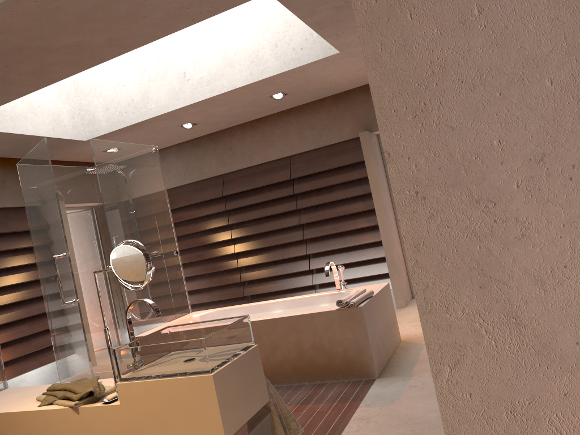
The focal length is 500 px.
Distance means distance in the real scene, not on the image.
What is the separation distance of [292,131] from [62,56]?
331cm

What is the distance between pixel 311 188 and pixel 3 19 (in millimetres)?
3904

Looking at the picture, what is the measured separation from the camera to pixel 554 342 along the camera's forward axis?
91cm

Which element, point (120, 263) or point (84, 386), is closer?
point (120, 263)

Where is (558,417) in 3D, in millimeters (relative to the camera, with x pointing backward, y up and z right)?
(-914, -363, 488)

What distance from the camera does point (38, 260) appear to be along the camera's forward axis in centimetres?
448

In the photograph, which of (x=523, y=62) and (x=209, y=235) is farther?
(x=209, y=235)

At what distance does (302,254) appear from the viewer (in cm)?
615

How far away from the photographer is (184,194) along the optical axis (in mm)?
6853

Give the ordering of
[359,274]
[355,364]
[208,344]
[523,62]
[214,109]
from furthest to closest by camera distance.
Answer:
[359,274]
[214,109]
[355,364]
[208,344]
[523,62]

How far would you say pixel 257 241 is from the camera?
21.1 ft

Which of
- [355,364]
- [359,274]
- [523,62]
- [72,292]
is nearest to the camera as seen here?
[523,62]

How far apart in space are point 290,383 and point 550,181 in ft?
10.1

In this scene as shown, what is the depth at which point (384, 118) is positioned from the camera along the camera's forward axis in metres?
1.00

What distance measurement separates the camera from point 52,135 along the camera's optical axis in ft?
16.5

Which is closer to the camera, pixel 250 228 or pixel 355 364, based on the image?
pixel 355 364

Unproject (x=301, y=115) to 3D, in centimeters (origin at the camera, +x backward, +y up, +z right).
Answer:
(-612, 124, 14)

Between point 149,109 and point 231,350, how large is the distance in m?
3.80

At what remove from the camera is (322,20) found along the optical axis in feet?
11.6

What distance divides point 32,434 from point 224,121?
4.33 m

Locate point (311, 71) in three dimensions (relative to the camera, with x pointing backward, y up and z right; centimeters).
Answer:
(-466, 135, 20)

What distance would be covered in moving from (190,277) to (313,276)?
1.82 metres

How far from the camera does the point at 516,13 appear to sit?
900mm
